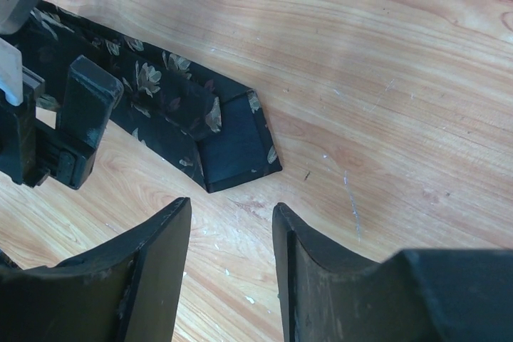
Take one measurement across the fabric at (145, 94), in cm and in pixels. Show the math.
True size ≈ 7.3 cm
Edge pixels: (127, 131), (168, 51)
Apparent size = √((168 - 127)² + (131 - 51)²) = 90 px
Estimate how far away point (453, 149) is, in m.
0.17
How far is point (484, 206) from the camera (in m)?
0.16
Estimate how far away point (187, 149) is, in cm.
22.9
